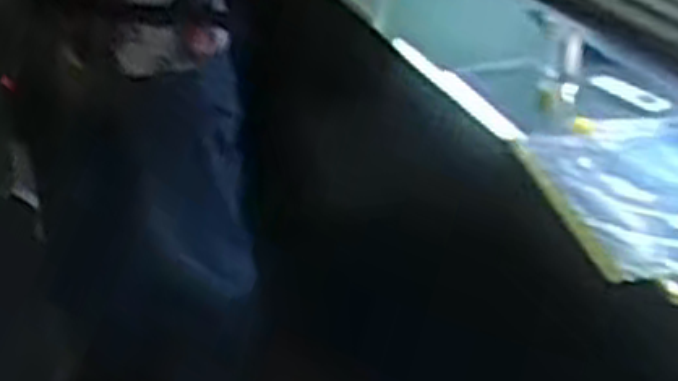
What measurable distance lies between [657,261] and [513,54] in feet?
2.976

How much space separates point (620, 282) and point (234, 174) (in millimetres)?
720

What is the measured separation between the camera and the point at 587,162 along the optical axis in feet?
6.942

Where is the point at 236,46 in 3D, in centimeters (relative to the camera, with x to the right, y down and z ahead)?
(-18.4, -25.8, 209.7)

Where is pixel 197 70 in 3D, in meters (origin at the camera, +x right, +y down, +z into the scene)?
(-0.246, -0.208, 2.036)

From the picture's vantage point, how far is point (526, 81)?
2.633m

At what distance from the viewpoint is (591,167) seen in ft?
6.851

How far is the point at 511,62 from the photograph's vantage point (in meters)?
2.570

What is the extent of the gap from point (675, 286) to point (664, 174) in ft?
1.194

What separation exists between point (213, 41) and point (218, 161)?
0.723 ft

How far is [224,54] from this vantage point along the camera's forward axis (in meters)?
2.052

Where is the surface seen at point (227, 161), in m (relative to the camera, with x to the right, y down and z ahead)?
(-0.198, -0.052, 2.103)

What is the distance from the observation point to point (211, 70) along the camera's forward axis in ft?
6.694

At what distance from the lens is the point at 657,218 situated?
188.3cm

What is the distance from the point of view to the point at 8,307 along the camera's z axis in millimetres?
1287

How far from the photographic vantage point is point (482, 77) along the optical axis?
2.883m

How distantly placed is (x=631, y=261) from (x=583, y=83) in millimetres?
775

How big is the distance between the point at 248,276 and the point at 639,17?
863 mm
